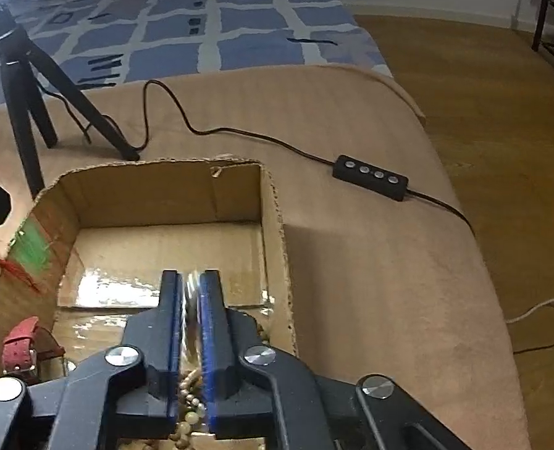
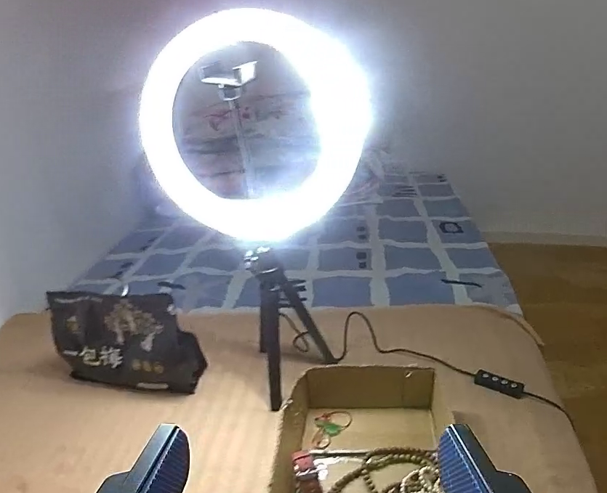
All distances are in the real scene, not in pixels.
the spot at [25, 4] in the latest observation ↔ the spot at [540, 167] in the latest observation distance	71.7 inches
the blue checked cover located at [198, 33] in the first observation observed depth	23.0 inches
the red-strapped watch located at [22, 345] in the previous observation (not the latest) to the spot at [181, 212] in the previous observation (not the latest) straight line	6.2 inches
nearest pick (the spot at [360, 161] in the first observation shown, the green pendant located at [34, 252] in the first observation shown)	the green pendant located at [34, 252] in the first observation shown
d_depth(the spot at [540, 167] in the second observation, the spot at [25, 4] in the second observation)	33.2 inches
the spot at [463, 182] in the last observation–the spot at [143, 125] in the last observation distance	57.6 inches
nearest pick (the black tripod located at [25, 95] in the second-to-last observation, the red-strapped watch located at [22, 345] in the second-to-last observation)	the red-strapped watch
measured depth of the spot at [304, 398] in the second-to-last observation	2.8 inches
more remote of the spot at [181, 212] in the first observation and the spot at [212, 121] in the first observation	the spot at [212, 121] in the first observation
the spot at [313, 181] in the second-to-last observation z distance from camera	13.3 inches
